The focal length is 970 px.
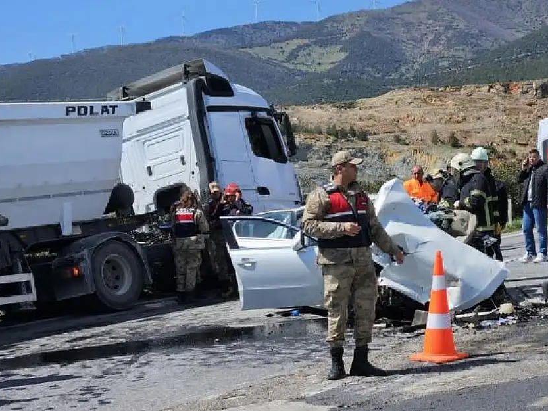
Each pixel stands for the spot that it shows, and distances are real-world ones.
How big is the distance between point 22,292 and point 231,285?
3.07 meters

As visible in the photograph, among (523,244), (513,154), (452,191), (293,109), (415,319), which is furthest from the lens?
(293,109)

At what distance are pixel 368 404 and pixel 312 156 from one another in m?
44.4

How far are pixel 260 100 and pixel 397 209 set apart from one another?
24.9 feet

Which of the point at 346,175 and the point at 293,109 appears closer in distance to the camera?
the point at 346,175

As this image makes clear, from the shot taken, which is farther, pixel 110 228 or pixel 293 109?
pixel 293 109

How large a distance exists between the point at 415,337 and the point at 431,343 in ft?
4.89

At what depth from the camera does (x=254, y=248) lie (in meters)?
10.6

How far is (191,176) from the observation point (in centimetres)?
1554

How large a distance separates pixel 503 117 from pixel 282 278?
207ft

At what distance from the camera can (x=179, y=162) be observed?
620 inches

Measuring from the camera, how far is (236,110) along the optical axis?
52.2 ft

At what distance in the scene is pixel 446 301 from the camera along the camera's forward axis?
7.82 metres

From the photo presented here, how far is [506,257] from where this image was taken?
16161 mm

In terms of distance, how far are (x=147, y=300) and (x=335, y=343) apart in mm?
8280

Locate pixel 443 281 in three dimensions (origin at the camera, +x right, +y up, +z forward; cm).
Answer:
(138, -62, 786)

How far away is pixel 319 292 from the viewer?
10304 millimetres

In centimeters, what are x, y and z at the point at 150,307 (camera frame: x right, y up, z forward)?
(-182, -150, 1433)

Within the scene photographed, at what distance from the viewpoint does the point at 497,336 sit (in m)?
8.74

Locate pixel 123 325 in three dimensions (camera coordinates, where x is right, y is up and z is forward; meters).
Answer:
(-1.92, -1.52, 12.38)

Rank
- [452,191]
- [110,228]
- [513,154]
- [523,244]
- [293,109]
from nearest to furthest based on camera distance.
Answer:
[452,191] < [110,228] < [523,244] < [513,154] < [293,109]

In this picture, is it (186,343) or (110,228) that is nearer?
(186,343)

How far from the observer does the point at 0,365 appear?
32.2 ft
